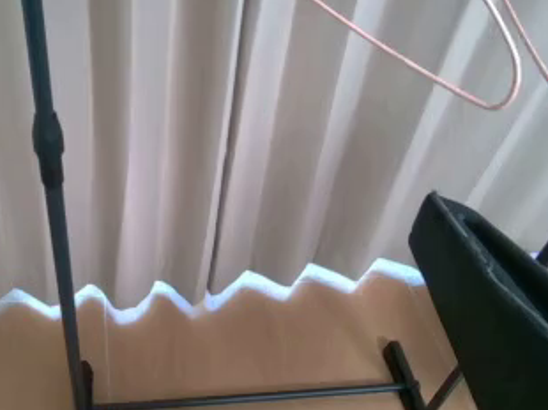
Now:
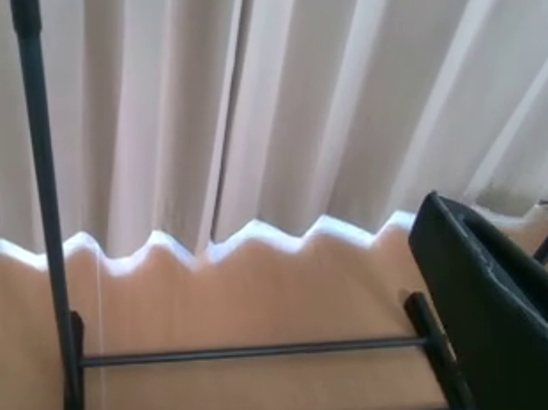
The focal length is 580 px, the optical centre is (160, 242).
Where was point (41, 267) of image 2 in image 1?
[55, 316]
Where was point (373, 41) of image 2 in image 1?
[352, 125]
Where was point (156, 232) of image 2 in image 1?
[159, 282]
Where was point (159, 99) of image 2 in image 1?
[161, 178]
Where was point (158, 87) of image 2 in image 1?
[159, 168]
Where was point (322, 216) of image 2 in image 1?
[309, 264]
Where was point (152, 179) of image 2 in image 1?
[155, 241]
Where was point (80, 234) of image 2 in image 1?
[89, 286]
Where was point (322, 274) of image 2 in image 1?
[309, 323]
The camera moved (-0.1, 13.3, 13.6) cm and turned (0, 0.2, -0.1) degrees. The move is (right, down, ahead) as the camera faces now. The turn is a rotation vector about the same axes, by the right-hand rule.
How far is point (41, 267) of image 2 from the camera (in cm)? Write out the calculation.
Match in image 1: (55, 316)
Lens distortion: small
With the camera's turn undone = (55, 316) rotated by (0, -0.2, 0.1) degrees = (53, 316)
Disparity in y = 316 - 267 = 49 px
Pixels from centre = 316 - 242 = 74 px
Depth = (focal length * move down - pixels from centre * move ahead) / disparity = (580 * 13.3 - 74 * 13.6) / 49 = (7714 - 1006.4) / 49 = 6707.6 / 49 = 136.9 cm
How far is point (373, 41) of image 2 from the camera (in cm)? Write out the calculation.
Match in image 1: (352, 125)
Lens distortion: small
With the camera's turn undone = (352, 125) rotated by (0, -0.2, 0.1) degrees = (350, 125)
Disparity in y = 125 - 41 = 84 px
Pixels from centre = 125 - 242 = -117 px
Depth = (focal length * move down - pixels from centre * move ahead) / disparity = (580 * 13.3 - (-117) * 13.6) / 84 = (7714 - (-1591.2)) / 84 = 9305.2 / 84 = 110.8 cm
